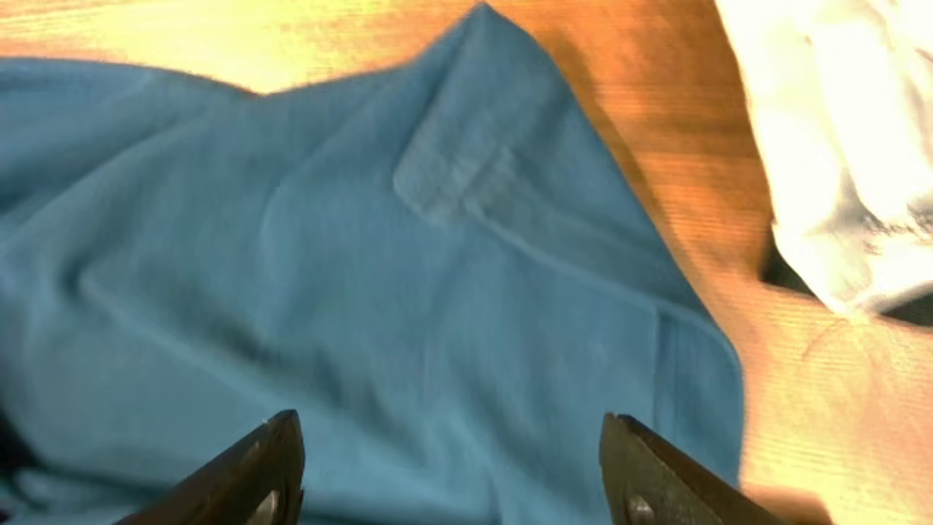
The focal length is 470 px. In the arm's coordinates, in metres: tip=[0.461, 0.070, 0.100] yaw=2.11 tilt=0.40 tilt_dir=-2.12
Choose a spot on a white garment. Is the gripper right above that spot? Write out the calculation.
White garment: at (834, 56)
Where the gripper would land: (512, 325)
Offset right in the picture ≈ 0.084 m
Offset up in the picture ≈ 0.084 m
Picture right, in the arm's axes = (cos(yaw), sin(yaw)) = (cos(2.11), sin(2.11)) = (-0.513, 0.858)
Picture up, in the arm's axes = (-sin(yaw), cos(yaw)) = (-0.858, -0.513)
Move = offset right × picture right + offset up × picture up = 0.084 × (-0.513, 0.858) + 0.084 × (-0.858, -0.513) = (-0.115, 0.029) m
New position = tip + move = (0.461, 0.070) + (-0.115, 0.029) = (0.346, 0.099) m
Length of the move = √((-0.115)² + 0.029²) = 0.119 m
Lined up (within 0.02 m)? 0.119 ≥ 0.02, so no
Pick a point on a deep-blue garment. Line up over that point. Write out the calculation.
Deep-blue garment: at (357, 250)
Where the gripper would land: (512, 325)
Offset right in the picture ≈ -0.070 m
Offset up in the picture ≈ 0.031 m
Picture right, in the arm's axes = (cos(yaw), sin(yaw)) = (cos(2.11), sin(2.11)) = (-0.513, 0.858)
Picture up, in the arm's axes = (-sin(yaw), cos(yaw)) = (-0.858, -0.513)
Move = offset right × picture right + offset up × picture up = -0.070 × (-0.513, 0.858) + 0.031 × (-0.858, -0.513) = (0.009, -0.076) m
New position = tip + move = (0.461, 0.070) + (0.009, -0.076) = (0.470, -0.006) m
Length of the move = √(0.009² + (-0.076)²) = 0.077 m
Lined up before the move (within 0.02 m)? 0.077 ≥ 0.02, so no
